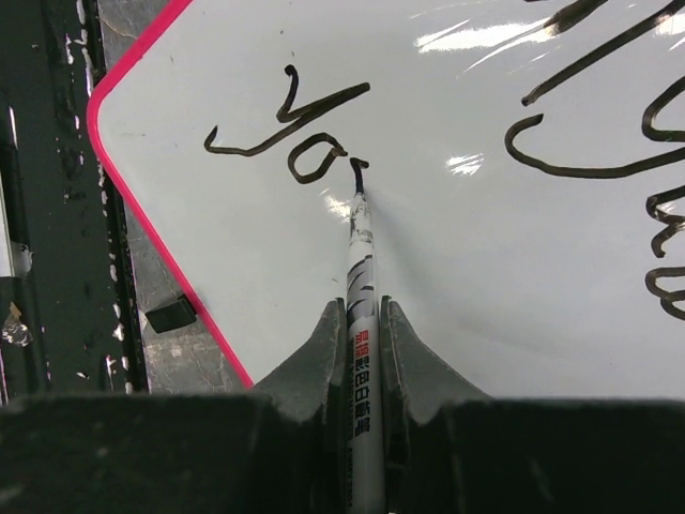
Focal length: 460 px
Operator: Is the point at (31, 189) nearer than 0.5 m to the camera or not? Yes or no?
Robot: Yes
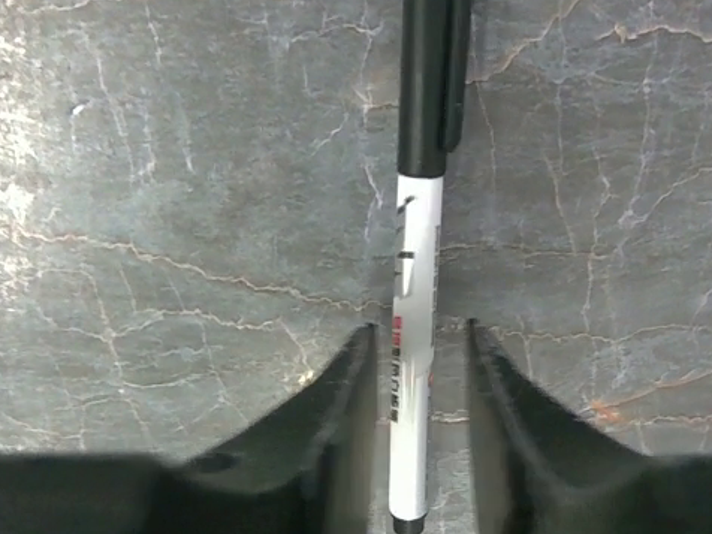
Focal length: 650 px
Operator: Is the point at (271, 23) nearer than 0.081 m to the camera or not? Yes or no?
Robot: No
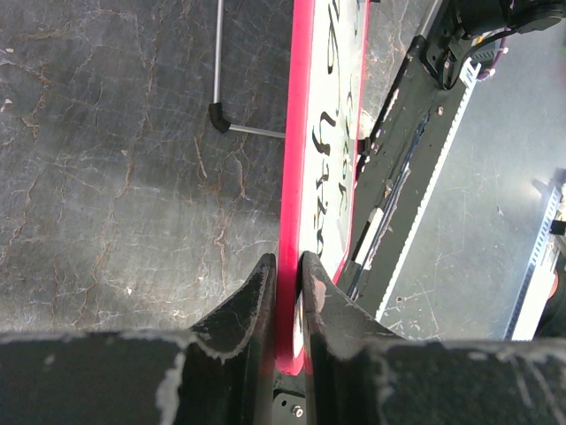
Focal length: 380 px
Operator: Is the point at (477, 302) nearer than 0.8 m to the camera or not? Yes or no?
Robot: Yes
